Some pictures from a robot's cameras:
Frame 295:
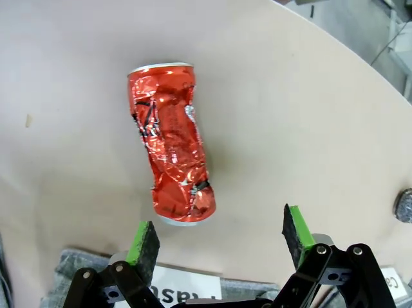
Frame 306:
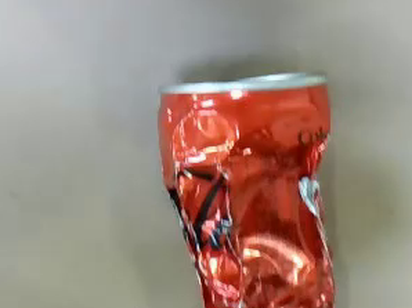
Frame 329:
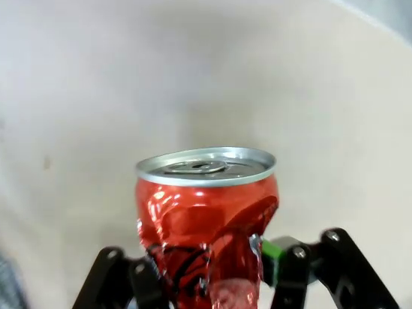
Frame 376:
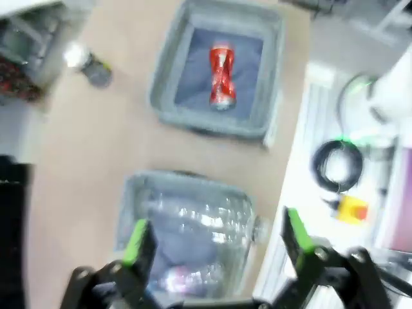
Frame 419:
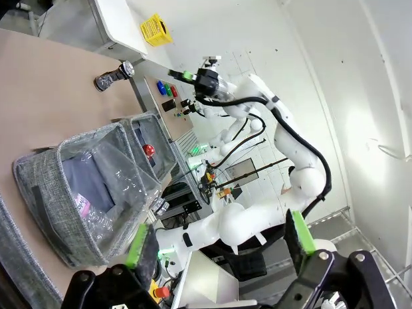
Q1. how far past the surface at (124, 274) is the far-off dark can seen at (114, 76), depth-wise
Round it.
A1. 24 inches

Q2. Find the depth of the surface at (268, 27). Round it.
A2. 119 inches

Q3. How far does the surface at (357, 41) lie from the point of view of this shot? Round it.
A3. 71 inches

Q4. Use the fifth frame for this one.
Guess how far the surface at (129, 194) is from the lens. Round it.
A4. 24 inches

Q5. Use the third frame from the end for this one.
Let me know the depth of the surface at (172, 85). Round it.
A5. 7 inches

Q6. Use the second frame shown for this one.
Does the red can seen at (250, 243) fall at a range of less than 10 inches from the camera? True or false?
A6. True

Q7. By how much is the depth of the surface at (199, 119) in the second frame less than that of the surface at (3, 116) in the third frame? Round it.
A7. 2 inches

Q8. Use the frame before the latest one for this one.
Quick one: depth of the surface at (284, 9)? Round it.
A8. 19 inches

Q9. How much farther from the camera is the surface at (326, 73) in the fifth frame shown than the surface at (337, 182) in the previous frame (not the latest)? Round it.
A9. 84 inches

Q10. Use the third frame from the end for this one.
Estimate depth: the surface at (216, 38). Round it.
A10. 7 inches

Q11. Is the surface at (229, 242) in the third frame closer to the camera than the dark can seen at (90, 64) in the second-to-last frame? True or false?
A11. True

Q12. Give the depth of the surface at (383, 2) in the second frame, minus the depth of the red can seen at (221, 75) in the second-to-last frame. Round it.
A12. -11 inches

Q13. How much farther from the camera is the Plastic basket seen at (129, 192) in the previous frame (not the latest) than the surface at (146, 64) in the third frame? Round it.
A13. 7 inches

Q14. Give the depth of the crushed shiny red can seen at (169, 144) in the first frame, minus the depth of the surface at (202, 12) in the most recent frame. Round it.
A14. -104 inches

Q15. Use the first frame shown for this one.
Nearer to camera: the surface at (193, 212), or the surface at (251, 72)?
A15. The surface at (193, 212)

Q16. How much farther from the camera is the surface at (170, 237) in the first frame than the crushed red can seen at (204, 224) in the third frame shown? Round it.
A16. 5 inches

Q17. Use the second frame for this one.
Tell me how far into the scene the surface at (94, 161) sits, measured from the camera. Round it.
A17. 7 inches

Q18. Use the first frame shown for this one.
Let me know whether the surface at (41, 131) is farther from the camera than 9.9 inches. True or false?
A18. False

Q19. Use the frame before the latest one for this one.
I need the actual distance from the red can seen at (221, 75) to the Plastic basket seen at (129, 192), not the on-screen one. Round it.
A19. 11 inches

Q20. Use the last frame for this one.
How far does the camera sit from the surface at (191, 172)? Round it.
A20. 79 inches

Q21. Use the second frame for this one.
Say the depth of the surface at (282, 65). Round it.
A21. 7 inches

